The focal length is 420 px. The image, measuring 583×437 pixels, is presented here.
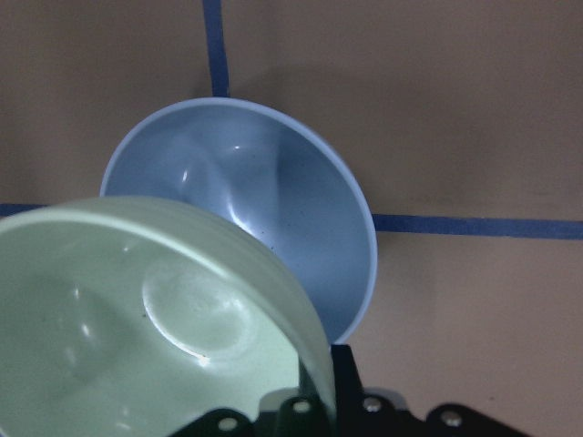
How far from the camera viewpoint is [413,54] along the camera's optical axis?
197mm

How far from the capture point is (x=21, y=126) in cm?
27.0

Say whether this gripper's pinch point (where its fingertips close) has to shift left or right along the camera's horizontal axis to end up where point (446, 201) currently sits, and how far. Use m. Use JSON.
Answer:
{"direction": "right", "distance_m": 0.067}

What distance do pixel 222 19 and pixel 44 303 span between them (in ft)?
0.51

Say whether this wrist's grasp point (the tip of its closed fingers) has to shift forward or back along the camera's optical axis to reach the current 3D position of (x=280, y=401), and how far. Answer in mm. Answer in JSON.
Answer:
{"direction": "back", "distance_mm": 37}

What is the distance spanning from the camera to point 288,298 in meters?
0.13

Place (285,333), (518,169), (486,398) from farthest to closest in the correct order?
(486,398) → (518,169) → (285,333)

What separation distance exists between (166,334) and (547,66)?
0.676 feet

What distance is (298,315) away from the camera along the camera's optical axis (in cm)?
12.6

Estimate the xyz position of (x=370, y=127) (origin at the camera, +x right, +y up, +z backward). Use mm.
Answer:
(39, 46, -214)

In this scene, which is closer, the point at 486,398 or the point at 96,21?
the point at 96,21

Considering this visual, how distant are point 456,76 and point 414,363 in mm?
165

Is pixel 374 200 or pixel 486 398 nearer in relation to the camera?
pixel 374 200

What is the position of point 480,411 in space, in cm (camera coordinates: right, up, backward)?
(11.3, -11.7, -25.6)

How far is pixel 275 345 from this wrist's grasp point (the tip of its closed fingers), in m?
0.03

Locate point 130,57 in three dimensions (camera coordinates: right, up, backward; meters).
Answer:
(-0.090, 0.089, -0.234)

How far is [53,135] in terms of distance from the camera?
266 millimetres

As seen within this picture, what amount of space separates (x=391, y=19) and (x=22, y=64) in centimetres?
21.6

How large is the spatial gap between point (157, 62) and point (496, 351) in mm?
248

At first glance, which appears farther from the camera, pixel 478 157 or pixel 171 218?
pixel 478 157

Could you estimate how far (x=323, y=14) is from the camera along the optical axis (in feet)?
0.66

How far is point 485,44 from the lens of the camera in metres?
0.19

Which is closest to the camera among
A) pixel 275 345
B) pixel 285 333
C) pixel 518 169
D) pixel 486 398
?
pixel 285 333

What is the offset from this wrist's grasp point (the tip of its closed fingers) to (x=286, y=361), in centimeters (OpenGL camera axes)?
(-1.5, 0.0, -1.2)

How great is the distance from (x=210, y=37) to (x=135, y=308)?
139 mm

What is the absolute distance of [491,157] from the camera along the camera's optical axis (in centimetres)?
20.4

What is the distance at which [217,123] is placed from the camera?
0.694 ft
